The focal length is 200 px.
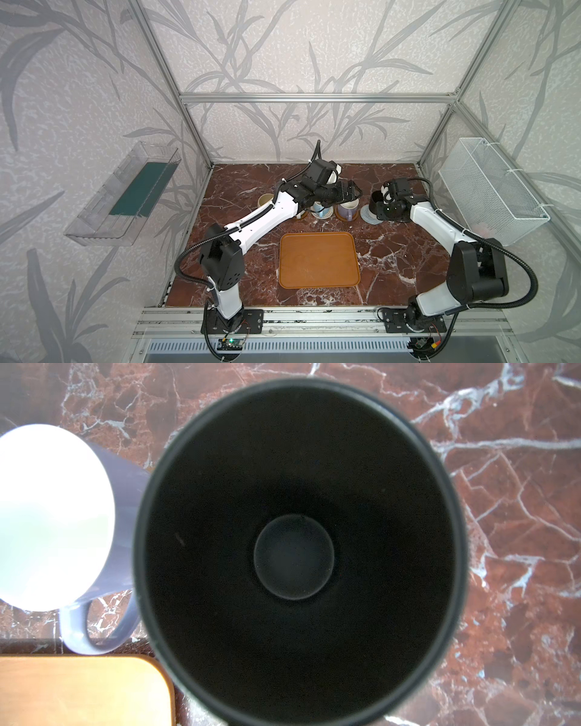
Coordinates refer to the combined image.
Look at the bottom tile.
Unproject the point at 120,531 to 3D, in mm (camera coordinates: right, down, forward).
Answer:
(-81, -7, 103)

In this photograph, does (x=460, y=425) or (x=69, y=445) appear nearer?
(x=69, y=445)

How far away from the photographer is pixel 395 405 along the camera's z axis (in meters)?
0.178

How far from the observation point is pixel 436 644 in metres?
0.052

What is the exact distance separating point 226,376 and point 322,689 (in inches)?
9.38

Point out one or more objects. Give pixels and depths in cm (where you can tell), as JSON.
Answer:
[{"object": "lavender cup", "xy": [53, 514], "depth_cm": 10.1}, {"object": "black cup", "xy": [295, 551]}]

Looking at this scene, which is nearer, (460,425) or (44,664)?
(460,425)

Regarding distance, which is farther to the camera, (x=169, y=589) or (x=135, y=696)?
(x=135, y=696)

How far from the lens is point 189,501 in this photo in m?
0.072

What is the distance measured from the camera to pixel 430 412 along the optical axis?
0.574ft

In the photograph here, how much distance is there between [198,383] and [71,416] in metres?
0.136

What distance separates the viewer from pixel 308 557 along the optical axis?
0.494 ft

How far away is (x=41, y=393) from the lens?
210mm

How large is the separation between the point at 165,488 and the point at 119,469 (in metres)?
0.076

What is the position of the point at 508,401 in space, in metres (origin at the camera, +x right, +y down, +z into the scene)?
(0.187, -0.112, 0.169)

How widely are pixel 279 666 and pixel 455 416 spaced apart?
0.747 ft

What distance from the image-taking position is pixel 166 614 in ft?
0.199

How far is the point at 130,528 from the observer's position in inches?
4.26
